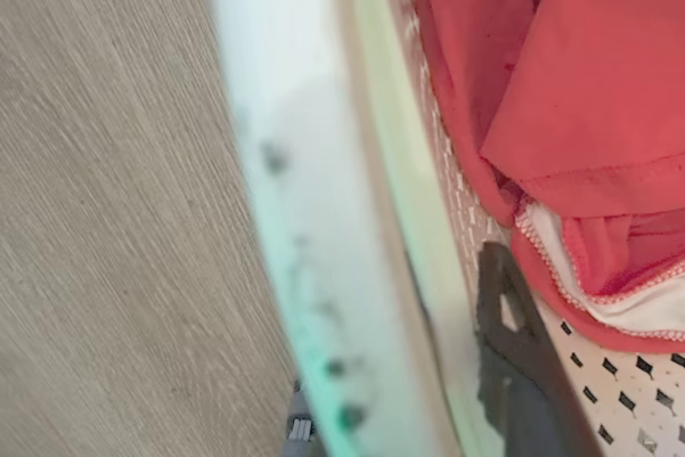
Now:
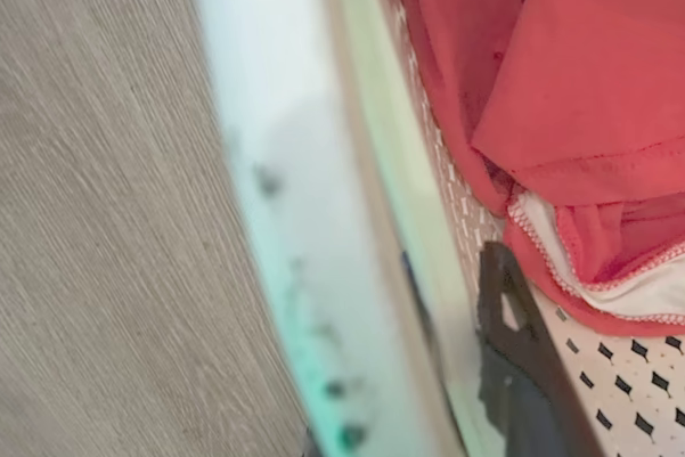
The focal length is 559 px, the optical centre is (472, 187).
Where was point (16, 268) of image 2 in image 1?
[1, 225]
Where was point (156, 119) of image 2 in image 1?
[138, 74]
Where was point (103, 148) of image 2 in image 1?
[85, 104]
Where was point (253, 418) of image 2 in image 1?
[241, 377]
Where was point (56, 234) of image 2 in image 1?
[40, 191]
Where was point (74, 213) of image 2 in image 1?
[58, 170]
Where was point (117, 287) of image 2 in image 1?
[103, 245]
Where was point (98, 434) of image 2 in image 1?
[87, 393]
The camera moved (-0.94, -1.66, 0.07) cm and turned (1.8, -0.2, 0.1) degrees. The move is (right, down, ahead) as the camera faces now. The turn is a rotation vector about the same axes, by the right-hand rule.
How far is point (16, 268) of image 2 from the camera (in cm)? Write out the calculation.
In image 1: (1, 225)
Lens distortion: too large to triangulate
Depth by eye ≈ 36.4 cm
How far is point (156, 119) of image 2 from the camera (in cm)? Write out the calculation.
In image 1: (138, 74)
Lens distortion: small
Corrected for the turn = (138, 74) rotated by (-1.8, 0.2, -0.1) degrees = (142, 93)
Shift in y = 93 - 119 = -26 px
Pixels from centre = 93 - 187 = -94 px
Depth = (focal length * move down - pixels from centre * move ahead) / shift = (559 * (-1.66) - (-94) * 0.07) / (-26) = (-927.94 - (-6.58)) / (-26) = -921.36 / (-26) = 35.4 cm
